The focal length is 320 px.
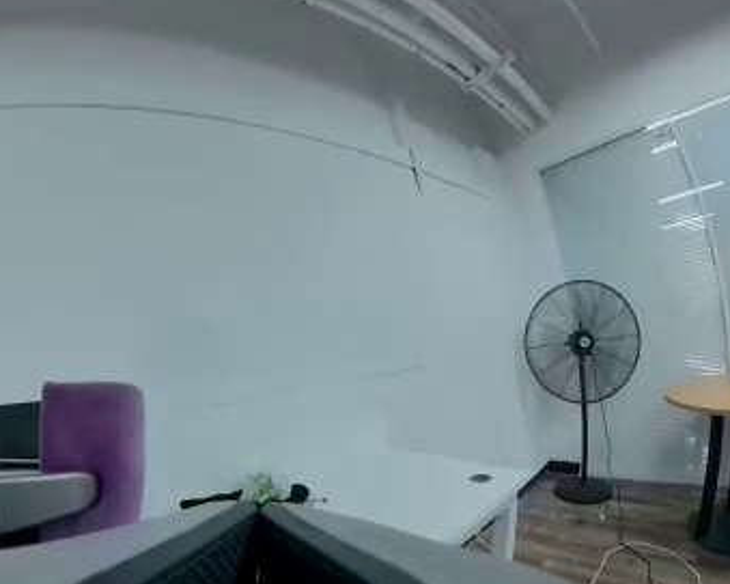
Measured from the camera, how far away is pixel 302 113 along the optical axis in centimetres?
146.8

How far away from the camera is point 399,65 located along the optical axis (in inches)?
89.16

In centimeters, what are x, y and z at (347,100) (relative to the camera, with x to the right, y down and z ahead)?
(-4.7, -104.8, 172.6)

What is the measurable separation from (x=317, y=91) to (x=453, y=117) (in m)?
1.349

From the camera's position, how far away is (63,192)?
0.718 metres

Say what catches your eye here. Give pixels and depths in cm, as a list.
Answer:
- cloth (93, 453): 12.9 cm

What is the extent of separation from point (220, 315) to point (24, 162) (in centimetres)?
83.8

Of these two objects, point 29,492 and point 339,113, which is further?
point 339,113

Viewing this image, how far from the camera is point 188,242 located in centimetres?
95.7

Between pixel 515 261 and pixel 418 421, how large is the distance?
5.270ft

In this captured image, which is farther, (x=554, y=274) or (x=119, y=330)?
(x=554, y=274)

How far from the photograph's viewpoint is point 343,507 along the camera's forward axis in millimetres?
761

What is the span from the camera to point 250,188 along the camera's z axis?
1.170 metres

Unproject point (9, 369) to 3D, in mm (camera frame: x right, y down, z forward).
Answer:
(-921, 173, 510)

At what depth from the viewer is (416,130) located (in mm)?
2086

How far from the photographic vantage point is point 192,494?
2.480 feet

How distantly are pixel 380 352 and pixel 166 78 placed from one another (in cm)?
143.5

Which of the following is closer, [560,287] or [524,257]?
[560,287]
